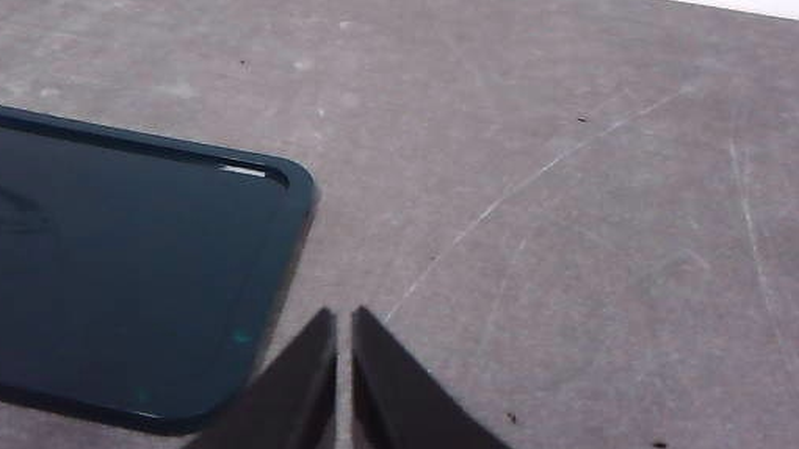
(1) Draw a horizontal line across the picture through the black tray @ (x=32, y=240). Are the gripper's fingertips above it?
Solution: no
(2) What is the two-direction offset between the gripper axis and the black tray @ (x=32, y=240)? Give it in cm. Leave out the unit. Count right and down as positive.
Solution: -13.1, 6.9
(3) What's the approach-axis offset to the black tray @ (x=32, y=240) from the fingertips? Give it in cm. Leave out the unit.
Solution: 16.4
